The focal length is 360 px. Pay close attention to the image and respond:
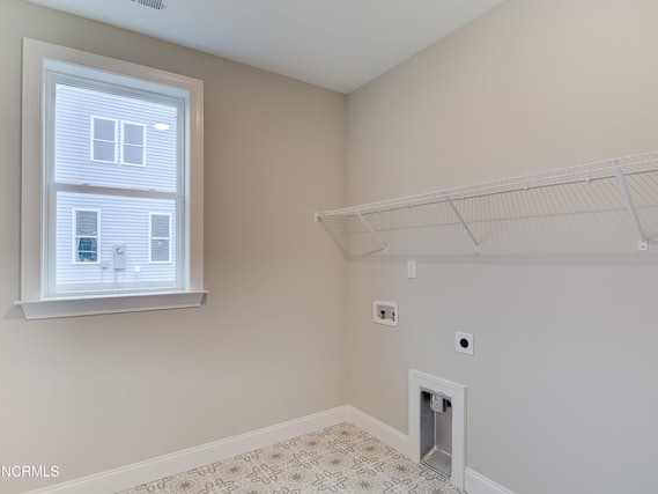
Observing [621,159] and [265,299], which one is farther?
[265,299]

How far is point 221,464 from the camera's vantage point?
2.28 metres

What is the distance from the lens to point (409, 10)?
1931 mm

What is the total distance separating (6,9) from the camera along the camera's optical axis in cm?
177

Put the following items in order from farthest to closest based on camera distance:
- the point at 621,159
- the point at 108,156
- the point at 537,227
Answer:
the point at 108,156
the point at 537,227
the point at 621,159

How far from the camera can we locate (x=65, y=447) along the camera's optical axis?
6.18 feet

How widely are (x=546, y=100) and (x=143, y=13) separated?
2.08 m

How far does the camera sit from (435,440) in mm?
2305

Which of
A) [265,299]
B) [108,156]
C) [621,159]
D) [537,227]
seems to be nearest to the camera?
[621,159]

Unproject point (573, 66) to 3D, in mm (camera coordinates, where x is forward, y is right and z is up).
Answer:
(1622, 1077, 797)

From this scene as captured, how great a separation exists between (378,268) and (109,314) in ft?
5.60

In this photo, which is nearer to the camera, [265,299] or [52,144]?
[52,144]

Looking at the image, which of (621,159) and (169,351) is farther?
(169,351)

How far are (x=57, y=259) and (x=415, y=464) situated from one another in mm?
2403

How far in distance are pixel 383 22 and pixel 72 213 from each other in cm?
202

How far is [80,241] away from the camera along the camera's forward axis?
6.59 feet

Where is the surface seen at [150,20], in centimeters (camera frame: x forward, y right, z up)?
(198, -98, 124)

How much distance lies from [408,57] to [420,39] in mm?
189

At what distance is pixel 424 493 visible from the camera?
199 cm

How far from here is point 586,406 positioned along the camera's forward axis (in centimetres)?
157

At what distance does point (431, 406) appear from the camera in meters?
2.24

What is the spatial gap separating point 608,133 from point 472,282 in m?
0.90

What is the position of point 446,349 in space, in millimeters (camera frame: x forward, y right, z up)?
(2135, 688, -601)
